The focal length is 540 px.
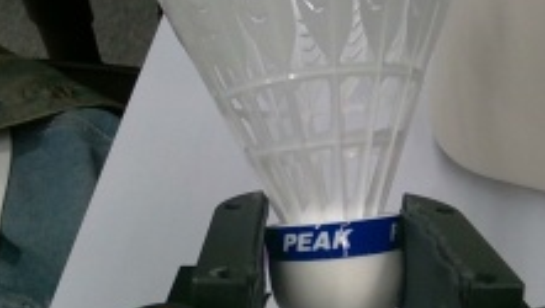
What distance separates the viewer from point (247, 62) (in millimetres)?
85

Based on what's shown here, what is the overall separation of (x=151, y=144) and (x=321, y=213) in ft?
0.605

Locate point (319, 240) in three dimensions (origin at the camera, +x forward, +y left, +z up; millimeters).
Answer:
(89, -8, -15)

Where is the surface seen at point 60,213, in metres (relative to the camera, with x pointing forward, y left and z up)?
(0.356, 0.141, -0.040)

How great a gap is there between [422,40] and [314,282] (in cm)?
4.3

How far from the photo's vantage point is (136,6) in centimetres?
121.0

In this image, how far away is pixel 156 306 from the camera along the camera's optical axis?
71 mm

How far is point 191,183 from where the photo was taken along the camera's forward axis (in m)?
0.251

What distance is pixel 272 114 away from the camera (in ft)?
0.285

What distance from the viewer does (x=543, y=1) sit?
5.44 inches

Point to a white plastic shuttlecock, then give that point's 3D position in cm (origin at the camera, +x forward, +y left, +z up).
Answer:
(319, 60), at (8.3, -0.7, 1.4)

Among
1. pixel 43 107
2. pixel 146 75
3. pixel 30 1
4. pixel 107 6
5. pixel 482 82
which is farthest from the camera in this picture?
pixel 107 6

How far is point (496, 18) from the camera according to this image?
155 mm

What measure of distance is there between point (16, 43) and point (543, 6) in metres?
1.271

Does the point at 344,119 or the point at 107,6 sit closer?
the point at 344,119

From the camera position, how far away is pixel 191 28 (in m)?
0.088

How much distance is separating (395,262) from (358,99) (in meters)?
0.029

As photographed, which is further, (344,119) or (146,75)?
(146,75)
